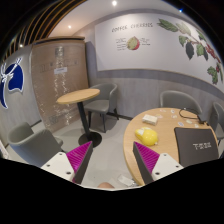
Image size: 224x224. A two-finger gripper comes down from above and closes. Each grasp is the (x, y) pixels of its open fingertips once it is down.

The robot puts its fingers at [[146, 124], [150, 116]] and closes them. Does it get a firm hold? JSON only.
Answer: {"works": true}

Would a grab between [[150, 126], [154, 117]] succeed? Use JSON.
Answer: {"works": true}

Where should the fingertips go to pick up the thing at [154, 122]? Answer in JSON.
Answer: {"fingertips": [[141, 119], [158, 123]]}

